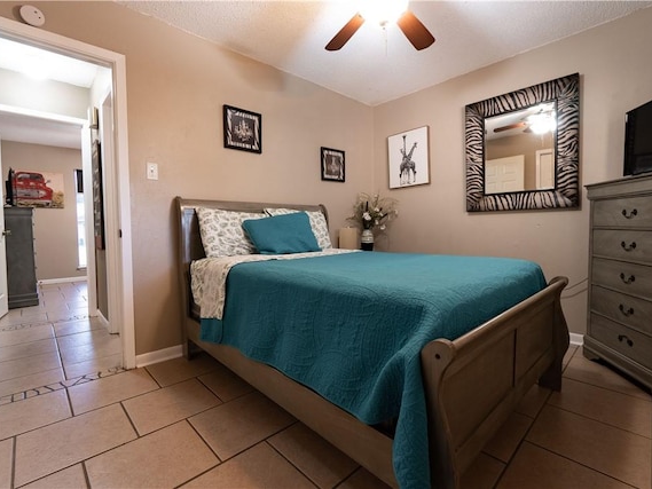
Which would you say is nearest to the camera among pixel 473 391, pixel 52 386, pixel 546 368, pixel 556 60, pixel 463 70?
pixel 473 391

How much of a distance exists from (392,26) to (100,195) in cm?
284

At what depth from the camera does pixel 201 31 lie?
91.6 inches

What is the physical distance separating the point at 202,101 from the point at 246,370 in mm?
2010

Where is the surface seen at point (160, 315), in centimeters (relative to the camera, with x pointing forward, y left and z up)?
(226, 119, -51)

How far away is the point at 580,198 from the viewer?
2327 millimetres

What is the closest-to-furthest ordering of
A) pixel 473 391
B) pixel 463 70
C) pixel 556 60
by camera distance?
pixel 473 391
pixel 556 60
pixel 463 70

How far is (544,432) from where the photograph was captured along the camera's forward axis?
137cm

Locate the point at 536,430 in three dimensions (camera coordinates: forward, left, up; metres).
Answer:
(1.39, -0.96, -0.84)

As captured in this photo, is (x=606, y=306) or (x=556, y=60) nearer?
(x=606, y=306)

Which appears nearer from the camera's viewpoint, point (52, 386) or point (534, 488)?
point (534, 488)

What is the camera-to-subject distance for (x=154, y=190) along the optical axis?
2.21m

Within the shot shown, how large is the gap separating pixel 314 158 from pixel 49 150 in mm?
5158

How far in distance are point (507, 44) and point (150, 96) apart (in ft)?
9.01

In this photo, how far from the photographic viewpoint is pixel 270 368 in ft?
4.60

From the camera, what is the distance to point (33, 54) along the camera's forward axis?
8.75 feet

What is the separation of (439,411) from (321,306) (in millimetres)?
521

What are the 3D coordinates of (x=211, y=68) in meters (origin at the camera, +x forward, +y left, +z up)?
(2.46, 0.90, 1.39)

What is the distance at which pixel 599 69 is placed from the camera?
2231mm

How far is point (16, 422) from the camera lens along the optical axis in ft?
5.00

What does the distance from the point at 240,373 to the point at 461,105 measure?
298cm

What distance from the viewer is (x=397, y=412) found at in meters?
0.91

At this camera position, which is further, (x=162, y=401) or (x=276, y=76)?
(x=276, y=76)
